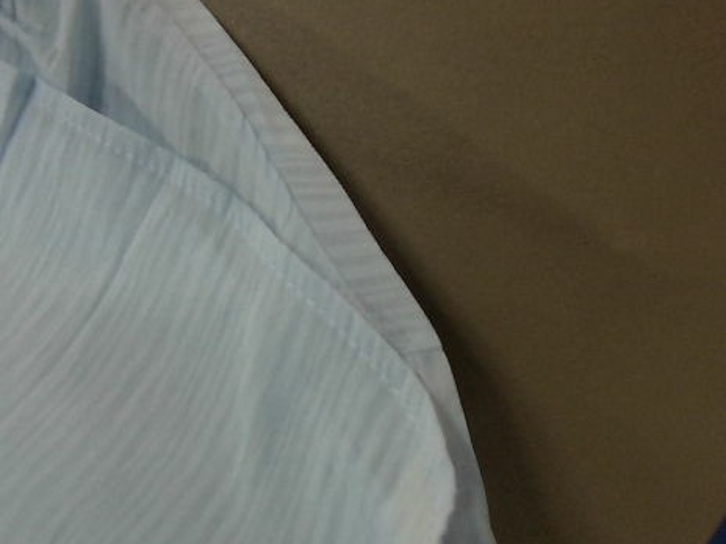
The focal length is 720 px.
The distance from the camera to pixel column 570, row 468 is 0.19 m.
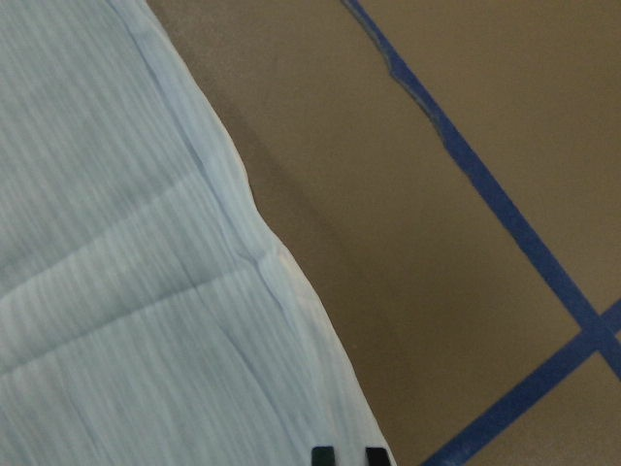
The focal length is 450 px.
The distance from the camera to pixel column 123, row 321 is 0.17 m.
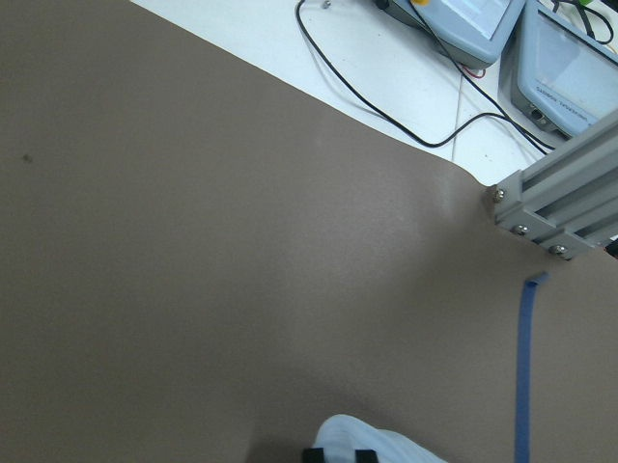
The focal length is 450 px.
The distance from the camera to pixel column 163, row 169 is 0.22 m.
